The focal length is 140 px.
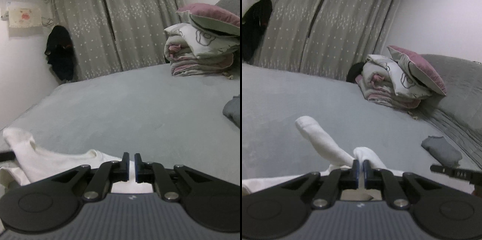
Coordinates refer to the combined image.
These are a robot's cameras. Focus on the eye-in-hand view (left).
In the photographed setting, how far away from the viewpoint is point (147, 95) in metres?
0.618

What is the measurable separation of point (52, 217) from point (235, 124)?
414 millimetres

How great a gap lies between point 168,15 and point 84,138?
2.353 m

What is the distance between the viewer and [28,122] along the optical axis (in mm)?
828

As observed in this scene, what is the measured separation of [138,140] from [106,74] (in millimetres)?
2311

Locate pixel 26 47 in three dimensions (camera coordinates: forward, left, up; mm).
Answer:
(1718, 1655, 1255)

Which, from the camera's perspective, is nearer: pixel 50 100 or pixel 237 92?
pixel 237 92

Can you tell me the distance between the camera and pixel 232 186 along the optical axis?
0.162ft

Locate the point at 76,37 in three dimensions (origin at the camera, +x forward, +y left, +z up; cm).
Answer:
(220.9, 86.2, 157.1)

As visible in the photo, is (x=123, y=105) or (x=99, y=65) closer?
(x=123, y=105)

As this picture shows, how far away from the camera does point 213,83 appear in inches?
21.37

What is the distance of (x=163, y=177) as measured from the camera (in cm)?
7.6

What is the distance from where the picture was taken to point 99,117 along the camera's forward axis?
1.774ft

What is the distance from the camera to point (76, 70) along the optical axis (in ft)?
8.289

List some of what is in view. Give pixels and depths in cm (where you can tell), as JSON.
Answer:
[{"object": "pink pillow", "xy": [218, 17]}, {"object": "white shirt", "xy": [53, 160]}, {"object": "dark hanging garment", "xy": [60, 53], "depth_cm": 211.6}]

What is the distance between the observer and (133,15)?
183.3 centimetres

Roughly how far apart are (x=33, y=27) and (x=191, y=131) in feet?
9.639

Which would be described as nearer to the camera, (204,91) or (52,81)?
(204,91)
